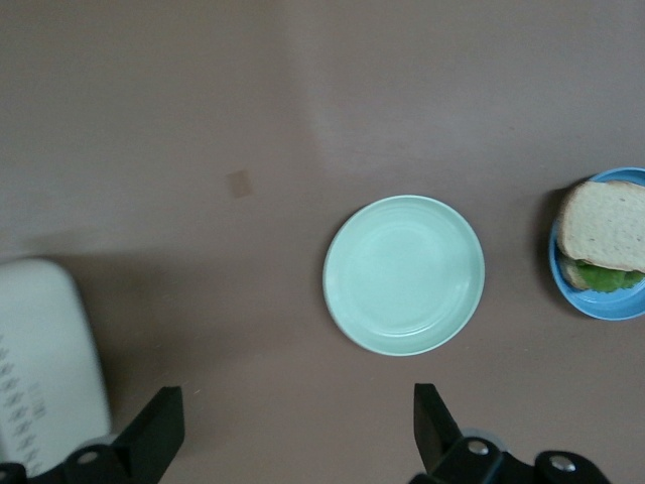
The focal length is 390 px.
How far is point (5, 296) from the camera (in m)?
0.347
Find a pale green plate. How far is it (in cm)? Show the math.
Pixel: (404, 271)
Opposite edges: (324, 275), (484, 275)
Size in the image = 484 - 324 = 160 px
True size ~ 20.1 cm
Depth = focal length * true size / size in the image = 390 * 20.1 / 160 = 49.0 cm
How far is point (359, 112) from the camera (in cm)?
47.2
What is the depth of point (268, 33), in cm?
45.1
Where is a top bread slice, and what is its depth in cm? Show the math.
Pixel: (601, 232)
Opposite edges: (601, 183), (601, 266)
Size in the image = 266 - 183 = 83 px
True size ~ 10.1 cm
Depth = focal length * true size / size in the image = 390 * 10.1 / 83 = 47.5 cm
